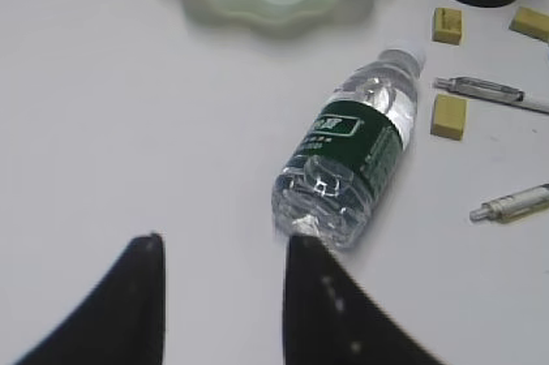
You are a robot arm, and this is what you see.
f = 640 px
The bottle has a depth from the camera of 37.1 cm.
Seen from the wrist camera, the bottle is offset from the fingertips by 6.5 cm to the right.
